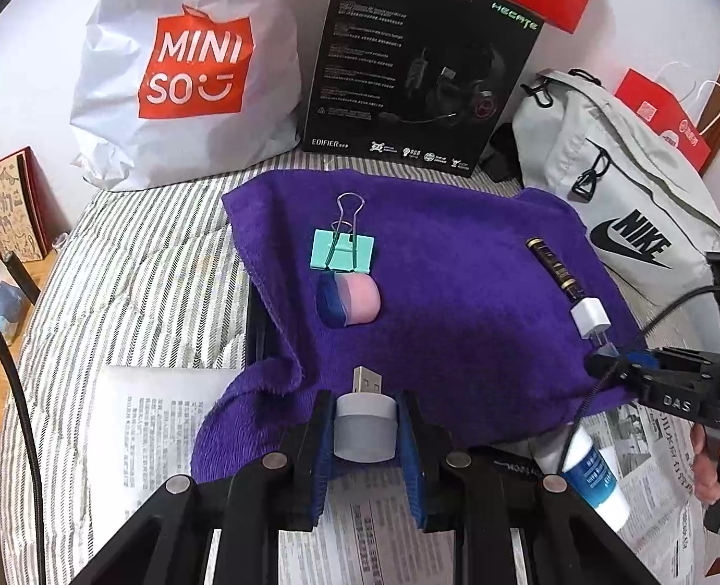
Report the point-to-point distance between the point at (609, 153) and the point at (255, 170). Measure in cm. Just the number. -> 39.2
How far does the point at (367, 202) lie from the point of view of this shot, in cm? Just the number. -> 25.8
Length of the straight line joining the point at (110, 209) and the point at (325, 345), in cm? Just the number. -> 25.2
